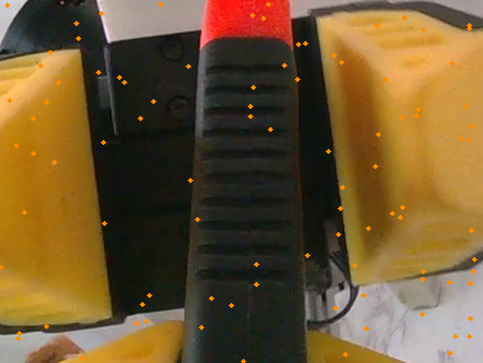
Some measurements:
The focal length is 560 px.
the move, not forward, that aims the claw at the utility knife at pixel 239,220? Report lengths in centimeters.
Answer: left by 0.1 cm, up by 3.9 cm
